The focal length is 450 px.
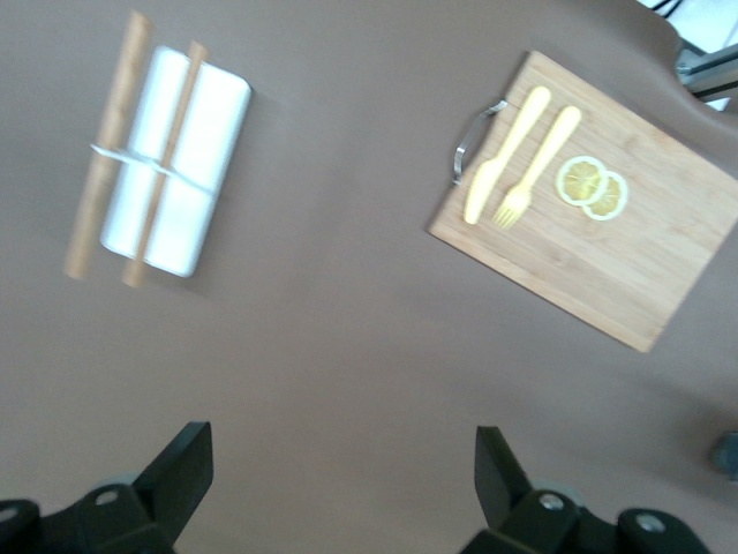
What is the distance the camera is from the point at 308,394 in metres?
0.59

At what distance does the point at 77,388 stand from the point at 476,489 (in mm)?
594

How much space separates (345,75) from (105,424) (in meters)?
0.54

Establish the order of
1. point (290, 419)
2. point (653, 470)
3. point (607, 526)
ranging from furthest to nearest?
point (653, 470)
point (290, 419)
point (607, 526)

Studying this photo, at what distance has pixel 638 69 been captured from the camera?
20.93 inches

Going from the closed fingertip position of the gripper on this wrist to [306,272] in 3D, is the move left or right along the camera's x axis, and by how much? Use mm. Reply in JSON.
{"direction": "left", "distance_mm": 72}

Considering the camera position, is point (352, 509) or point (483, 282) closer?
point (483, 282)

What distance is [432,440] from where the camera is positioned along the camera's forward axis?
0.61 metres

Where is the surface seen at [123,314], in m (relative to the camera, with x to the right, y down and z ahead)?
(-0.311, 0.041, 0.555)

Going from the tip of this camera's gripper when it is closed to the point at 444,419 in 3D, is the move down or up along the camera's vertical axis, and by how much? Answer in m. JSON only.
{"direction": "down", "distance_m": 0.123}

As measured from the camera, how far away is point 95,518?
0.10m

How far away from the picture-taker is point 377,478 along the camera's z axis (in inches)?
24.13

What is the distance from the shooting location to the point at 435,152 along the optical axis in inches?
21.18

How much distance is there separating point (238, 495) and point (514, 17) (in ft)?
2.29

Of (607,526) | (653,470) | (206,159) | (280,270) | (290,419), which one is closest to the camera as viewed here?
(607,526)

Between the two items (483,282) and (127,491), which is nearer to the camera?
(127,491)

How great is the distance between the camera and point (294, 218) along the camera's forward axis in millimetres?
544

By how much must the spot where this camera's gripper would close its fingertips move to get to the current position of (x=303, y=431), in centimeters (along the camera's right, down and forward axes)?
(-8.2, 13.7, 43.1)

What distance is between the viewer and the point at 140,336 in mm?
561

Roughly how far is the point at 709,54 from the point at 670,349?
14.33 inches

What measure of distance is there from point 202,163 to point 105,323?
0.24 metres

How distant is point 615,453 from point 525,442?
131 mm

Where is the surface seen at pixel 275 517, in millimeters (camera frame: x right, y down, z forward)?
(-136, 327, 616)

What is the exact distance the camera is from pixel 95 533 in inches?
3.58

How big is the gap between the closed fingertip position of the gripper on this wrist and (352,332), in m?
0.41

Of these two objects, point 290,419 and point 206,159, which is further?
point 290,419

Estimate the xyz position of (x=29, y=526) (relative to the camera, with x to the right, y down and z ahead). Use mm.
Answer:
(-75, 53, 97)
